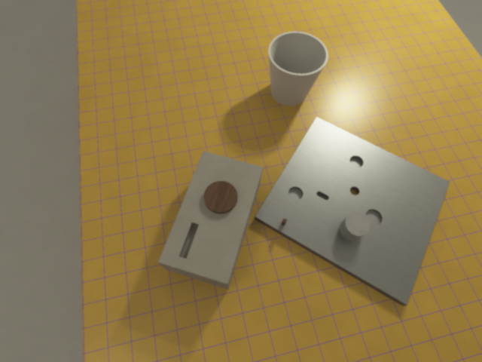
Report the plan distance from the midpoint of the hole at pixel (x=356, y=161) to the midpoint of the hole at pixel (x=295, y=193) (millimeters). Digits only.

110

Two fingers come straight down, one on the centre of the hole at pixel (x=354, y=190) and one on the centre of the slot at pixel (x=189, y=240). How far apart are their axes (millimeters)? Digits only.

242

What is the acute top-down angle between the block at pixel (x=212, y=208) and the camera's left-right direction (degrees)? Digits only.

73

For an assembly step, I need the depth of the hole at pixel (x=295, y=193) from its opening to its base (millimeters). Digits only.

6

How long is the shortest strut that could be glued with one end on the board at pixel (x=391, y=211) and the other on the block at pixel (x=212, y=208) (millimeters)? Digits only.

6

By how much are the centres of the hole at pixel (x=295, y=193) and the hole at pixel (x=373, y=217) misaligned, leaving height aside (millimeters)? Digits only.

112

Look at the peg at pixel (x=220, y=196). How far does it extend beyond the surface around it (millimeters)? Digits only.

6

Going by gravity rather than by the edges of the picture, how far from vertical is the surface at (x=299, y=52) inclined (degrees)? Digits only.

9

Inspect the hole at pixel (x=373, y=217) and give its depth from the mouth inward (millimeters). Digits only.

5

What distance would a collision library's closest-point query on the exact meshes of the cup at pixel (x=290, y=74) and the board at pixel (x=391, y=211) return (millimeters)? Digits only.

39

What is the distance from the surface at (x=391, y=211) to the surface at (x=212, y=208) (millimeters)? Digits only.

253

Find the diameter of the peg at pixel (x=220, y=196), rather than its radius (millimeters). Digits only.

42

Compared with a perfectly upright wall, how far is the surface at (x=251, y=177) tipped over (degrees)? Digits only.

90

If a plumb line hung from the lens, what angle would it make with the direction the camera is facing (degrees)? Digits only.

25

